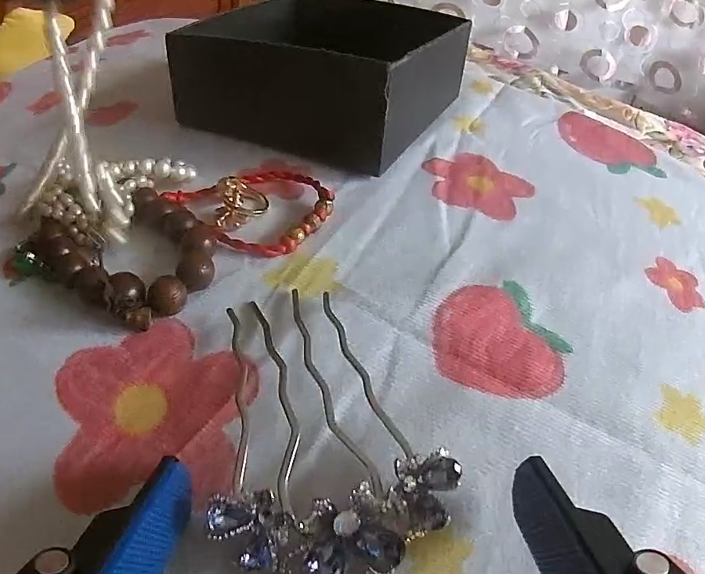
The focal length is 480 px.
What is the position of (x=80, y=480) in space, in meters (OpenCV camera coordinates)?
(-0.076, 0.051, 0.110)

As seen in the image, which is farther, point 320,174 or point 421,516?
point 320,174

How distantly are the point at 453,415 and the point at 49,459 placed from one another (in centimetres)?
12.0

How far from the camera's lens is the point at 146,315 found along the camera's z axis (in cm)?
14.5

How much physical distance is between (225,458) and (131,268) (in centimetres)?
8.7

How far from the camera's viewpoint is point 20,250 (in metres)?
0.162

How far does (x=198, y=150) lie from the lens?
230mm

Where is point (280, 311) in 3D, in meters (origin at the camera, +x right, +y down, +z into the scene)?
(-0.024, 0.008, 0.158)

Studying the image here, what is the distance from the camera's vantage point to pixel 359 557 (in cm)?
10.0

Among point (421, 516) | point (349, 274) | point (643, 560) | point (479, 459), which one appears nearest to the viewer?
point (643, 560)

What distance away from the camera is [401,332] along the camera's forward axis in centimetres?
15.6

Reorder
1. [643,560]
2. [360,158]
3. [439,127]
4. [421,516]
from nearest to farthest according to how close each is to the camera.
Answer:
[643,560]
[421,516]
[360,158]
[439,127]

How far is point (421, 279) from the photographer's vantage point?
17.4 cm

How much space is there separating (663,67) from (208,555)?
2.125 metres

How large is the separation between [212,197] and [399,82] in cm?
9.3

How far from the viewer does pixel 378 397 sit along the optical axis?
13.7 cm

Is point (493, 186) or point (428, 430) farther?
point (493, 186)

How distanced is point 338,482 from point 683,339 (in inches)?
5.96

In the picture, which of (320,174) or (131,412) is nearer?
(131,412)

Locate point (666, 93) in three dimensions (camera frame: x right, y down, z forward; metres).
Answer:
(1.269, -0.829, 1.556)

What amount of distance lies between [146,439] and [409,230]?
0.126 m

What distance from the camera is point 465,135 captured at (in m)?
0.261

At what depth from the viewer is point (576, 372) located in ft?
0.489
